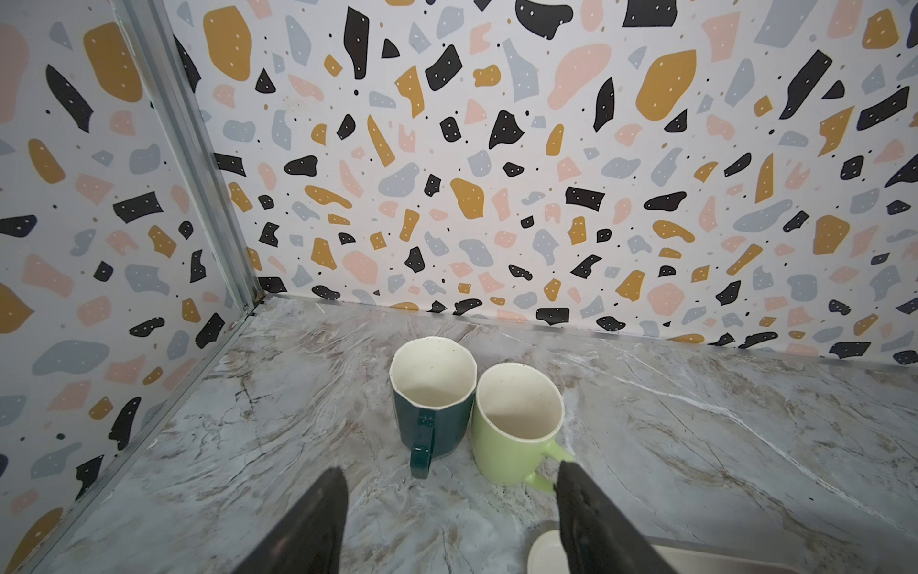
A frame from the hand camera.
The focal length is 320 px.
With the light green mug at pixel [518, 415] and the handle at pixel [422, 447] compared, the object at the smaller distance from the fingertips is the handle.
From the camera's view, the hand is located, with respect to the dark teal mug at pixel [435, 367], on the right.
